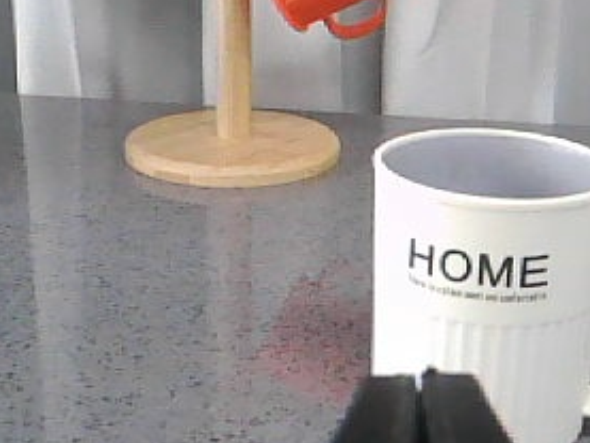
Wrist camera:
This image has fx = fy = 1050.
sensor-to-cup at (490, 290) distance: 31.9cm.
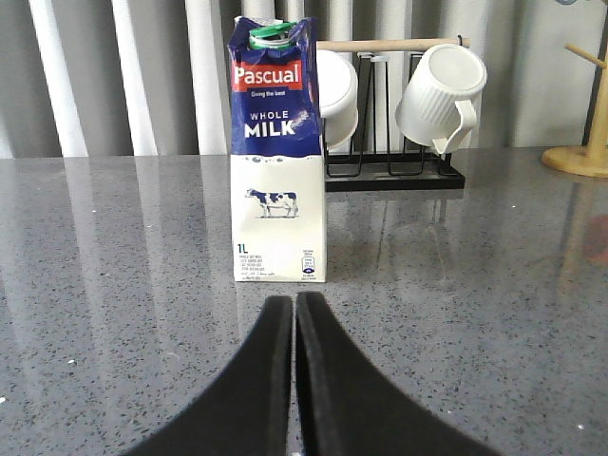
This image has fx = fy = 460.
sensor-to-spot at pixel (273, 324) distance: 9.6cm.
